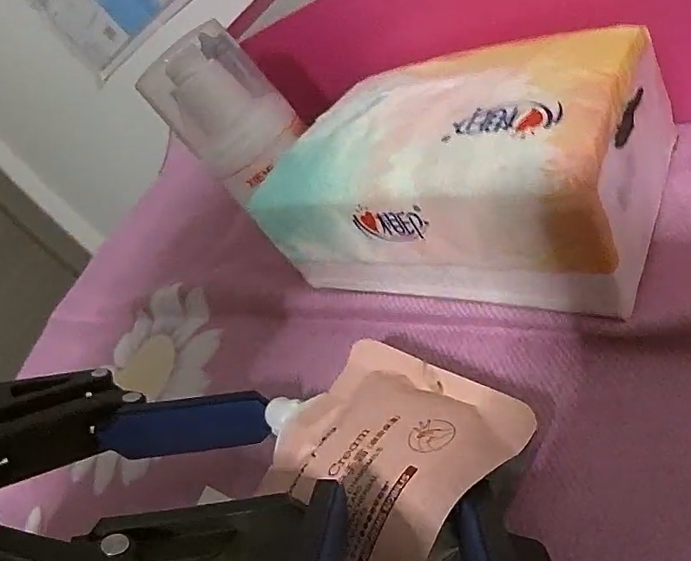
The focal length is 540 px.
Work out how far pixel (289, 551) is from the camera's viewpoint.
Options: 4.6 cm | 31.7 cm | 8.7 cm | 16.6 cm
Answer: 8.7 cm
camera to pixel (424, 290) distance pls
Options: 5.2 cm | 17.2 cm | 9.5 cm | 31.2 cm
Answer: 17.2 cm
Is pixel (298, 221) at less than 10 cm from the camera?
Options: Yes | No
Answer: No
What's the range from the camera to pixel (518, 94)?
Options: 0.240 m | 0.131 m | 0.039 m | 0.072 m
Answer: 0.131 m
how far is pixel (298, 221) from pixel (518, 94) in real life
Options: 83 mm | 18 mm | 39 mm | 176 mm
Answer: 83 mm
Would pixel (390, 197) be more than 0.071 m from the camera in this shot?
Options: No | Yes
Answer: Yes
